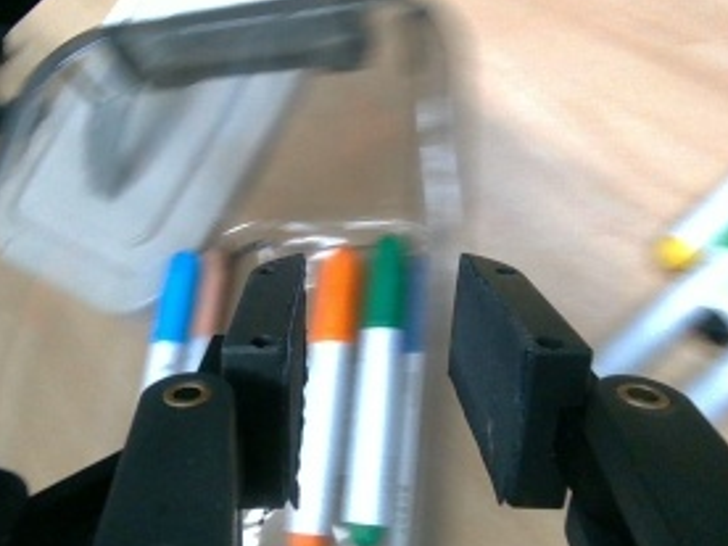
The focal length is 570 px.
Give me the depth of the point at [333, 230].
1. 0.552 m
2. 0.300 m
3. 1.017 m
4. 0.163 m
2. 0.300 m
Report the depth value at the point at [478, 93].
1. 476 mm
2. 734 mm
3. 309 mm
3. 309 mm
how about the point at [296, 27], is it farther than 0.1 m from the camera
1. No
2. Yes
2. Yes
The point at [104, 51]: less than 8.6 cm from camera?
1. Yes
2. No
2. No
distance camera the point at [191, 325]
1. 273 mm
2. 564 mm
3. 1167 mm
1. 273 mm
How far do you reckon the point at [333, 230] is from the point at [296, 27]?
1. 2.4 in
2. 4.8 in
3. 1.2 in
2. 4.8 in
